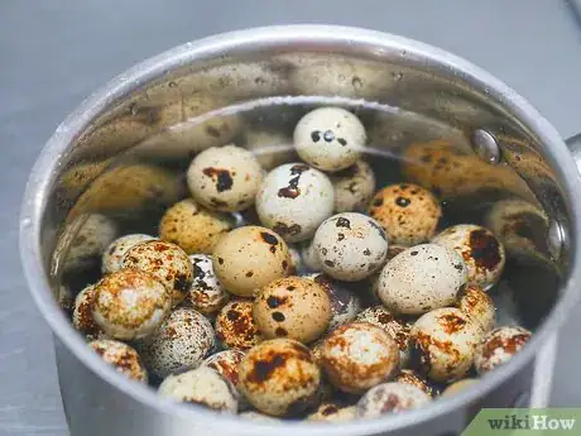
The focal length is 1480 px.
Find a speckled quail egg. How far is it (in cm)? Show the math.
Pixel: (422, 279)
Edges: (378, 295), (464, 264)
Size in pixels = sqrt((464 - 378)^2 + (295 - 264)^2) = 91 px
Real size ≈ 3.2 cm
Distance = focal length * real size / size in pixels = 1480 * 3.2 / 91 = 52.0 cm
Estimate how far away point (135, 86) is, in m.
0.528
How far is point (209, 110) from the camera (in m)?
0.578
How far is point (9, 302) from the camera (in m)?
0.605
